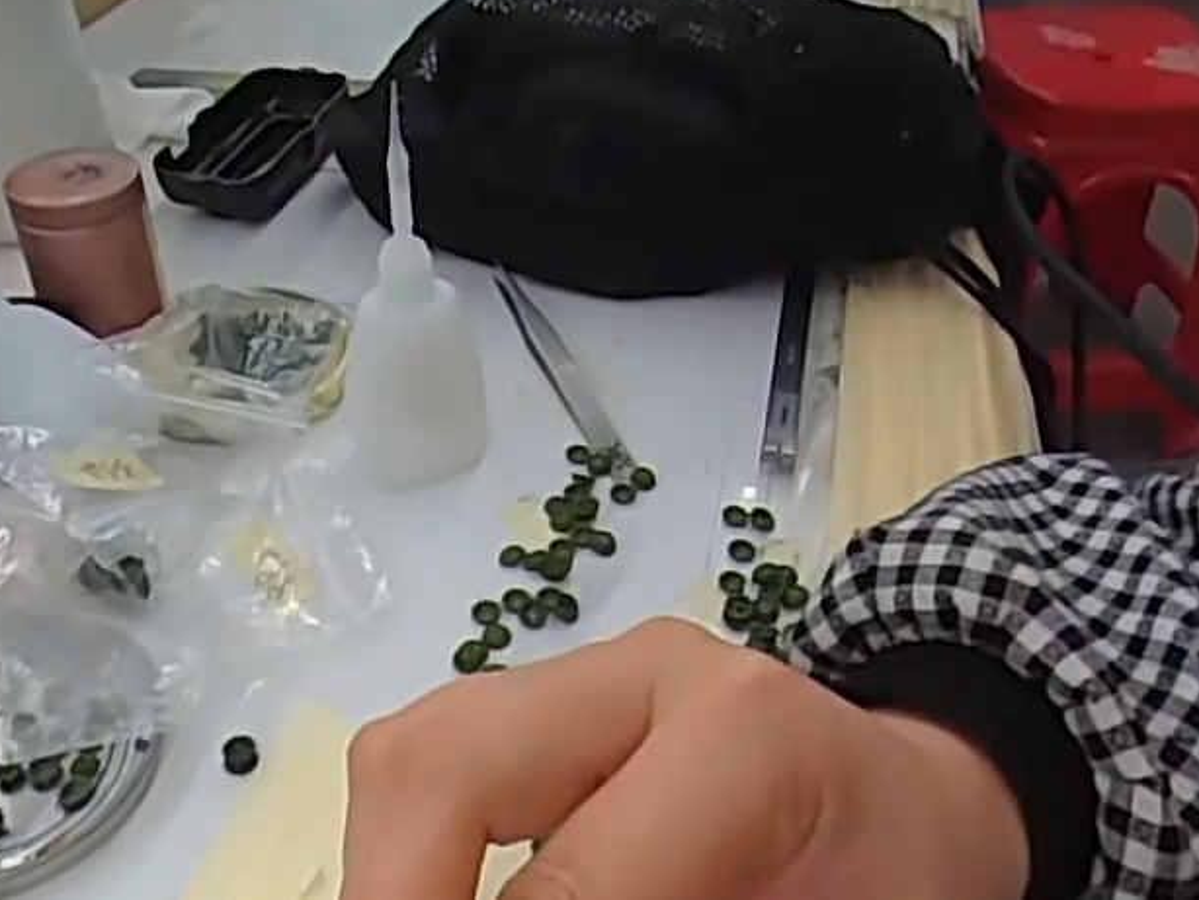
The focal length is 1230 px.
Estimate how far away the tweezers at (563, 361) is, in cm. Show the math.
Opposite edges: (496, 265), (620, 467)
Physical span parallel to the image plane: about 8.5 cm
Apparent span = sqrt((620 - 496)^2 + (467 - 265)^2) = 237 px
Distance = focal length * physical span / apparent span = 1230 * 8.5 / 237 = 44.1 cm
